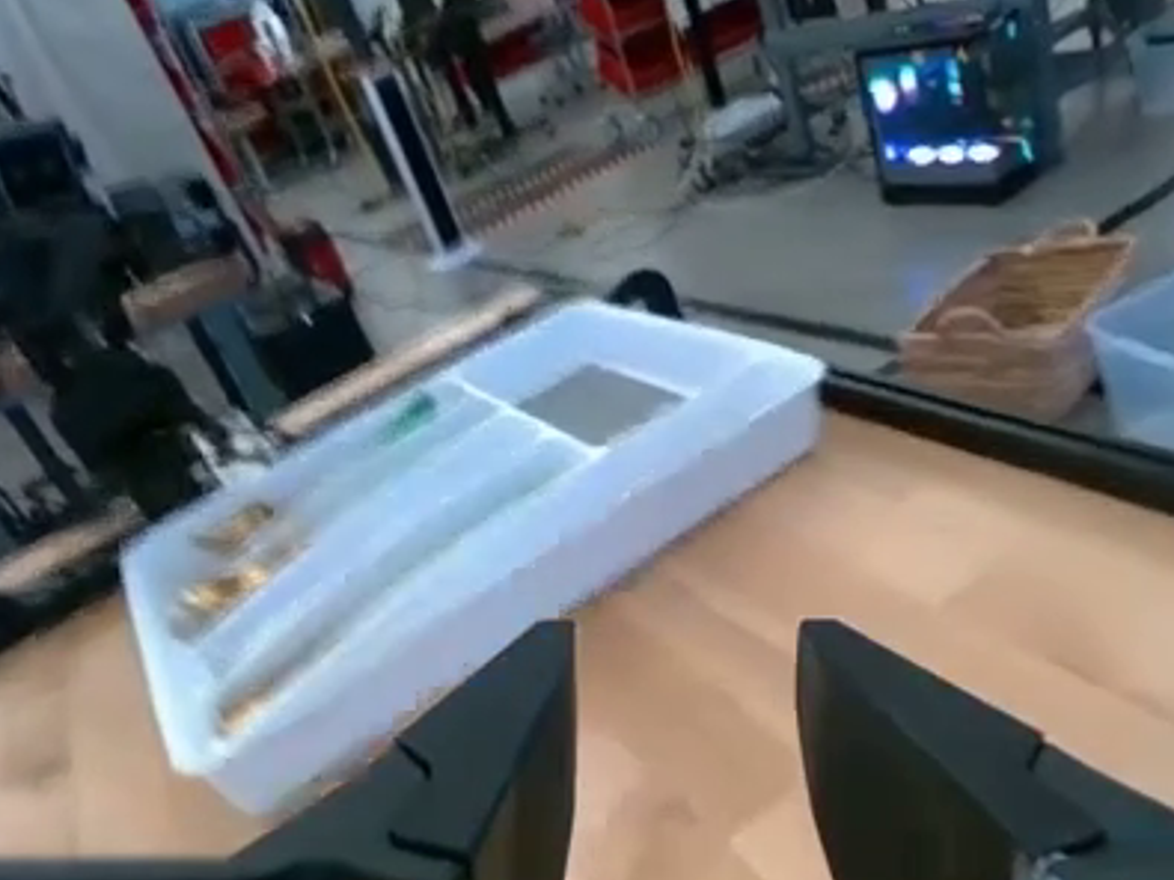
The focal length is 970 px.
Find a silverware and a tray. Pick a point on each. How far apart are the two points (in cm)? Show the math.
Silverware: at (218, 596), depth ≈ 62.2 cm
Tray: at (667, 435), depth ≈ 55.7 cm
Gap across the image ≈ 30.1 cm
Depth gap = 62.2 - 55.7 = 6.5 cm
Total distance = √(gap across the image² + depth gap²) = √(30.1² + 6.5²) = 30.8 cm
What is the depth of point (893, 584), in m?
0.44
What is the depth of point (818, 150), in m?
4.13
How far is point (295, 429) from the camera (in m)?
0.89
